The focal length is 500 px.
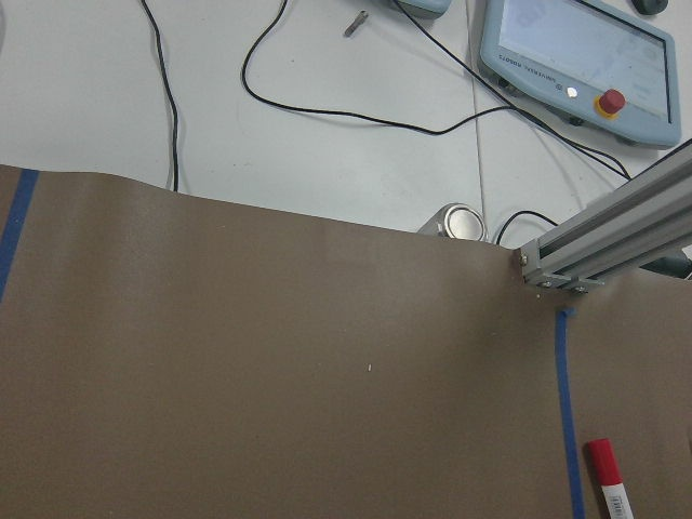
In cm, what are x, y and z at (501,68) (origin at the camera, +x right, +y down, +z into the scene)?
(19.1, -23.7, 61.7)

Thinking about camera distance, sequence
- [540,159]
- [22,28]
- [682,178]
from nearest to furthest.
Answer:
[682,178] < [22,28] < [540,159]

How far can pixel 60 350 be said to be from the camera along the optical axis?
298 millimetres

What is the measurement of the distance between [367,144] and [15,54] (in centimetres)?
35.2

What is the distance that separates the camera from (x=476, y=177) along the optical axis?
0.584 m

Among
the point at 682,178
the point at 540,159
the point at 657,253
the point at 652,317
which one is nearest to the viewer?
the point at 682,178

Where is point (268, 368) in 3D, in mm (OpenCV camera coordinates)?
(-51, 70, 332)

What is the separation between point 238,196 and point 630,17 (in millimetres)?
649

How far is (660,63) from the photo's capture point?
715mm

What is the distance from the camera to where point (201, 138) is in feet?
1.632

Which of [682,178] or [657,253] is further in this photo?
[657,253]

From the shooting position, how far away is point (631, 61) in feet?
2.289

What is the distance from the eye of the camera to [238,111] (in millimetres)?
521

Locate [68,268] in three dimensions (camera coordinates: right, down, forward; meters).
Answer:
(-0.174, 0.004, 0.315)

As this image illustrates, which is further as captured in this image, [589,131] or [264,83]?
[589,131]

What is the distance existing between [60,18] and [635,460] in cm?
65.6

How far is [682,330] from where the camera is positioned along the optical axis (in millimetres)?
451

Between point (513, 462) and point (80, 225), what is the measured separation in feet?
1.110

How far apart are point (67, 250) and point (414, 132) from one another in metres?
0.393

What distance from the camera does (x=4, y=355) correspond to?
28.8 cm

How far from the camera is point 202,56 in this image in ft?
1.744

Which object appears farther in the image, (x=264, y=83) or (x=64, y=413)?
(x=264, y=83)

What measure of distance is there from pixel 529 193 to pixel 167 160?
408 mm
